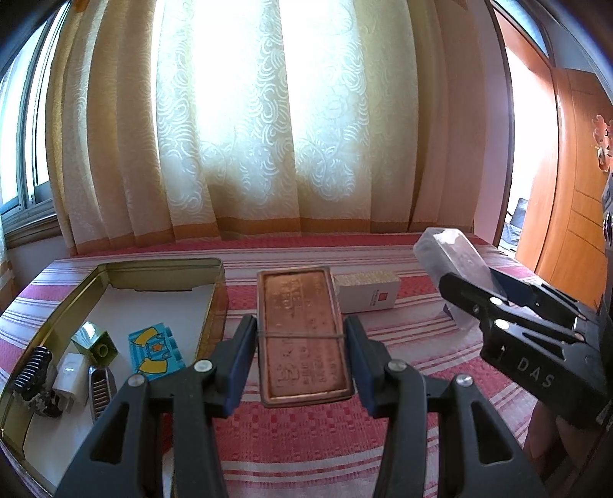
the open gold tin @ (169, 264) camera depth: 26 cm
depth at the copper tin @ (303, 337): 11 cm
depth reading for pixel (202, 178): 37 cm
pixel (280, 181) depth estimate: 40 cm
further back: pixel (275, 303) or pixel (298, 200): pixel (298, 200)
pixel (431, 147) camera range: 40 cm
foreground pick, pixel (335, 231) vs pixel (494, 320): pixel (494, 320)
the open gold tin @ (169, 264) → the copper tin @ (303, 337) length: 23 cm
